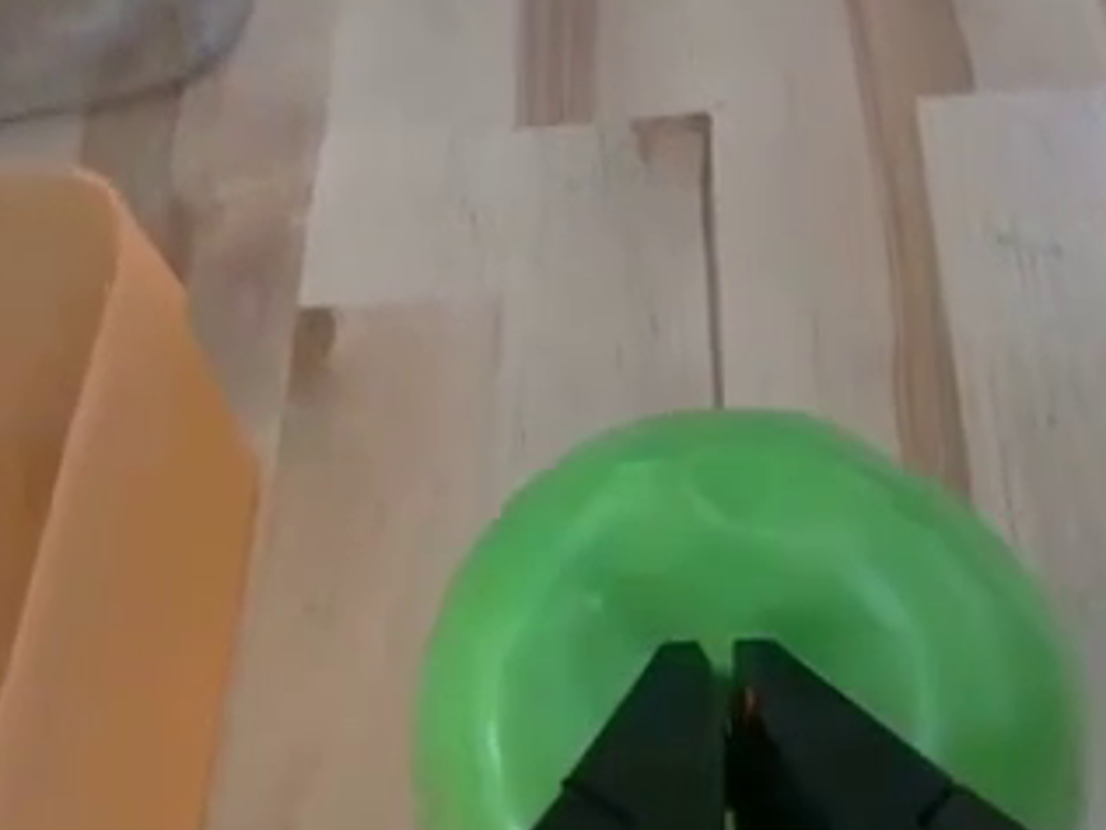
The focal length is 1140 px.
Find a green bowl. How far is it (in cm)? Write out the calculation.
Position in the image: (726, 527)
Opposite edges: (429, 663), (1047, 616)
Size in the image = √((1047 − 429)² + (663 − 616)²) = 620 px
True size ≈ 7.1 cm
Distance = focal length × true size ÷ size in the image = 1140 × 7.1 ÷ 620 = 13.1 cm
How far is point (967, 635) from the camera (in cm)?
12.3
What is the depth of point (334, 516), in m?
0.21
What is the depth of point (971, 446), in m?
0.21
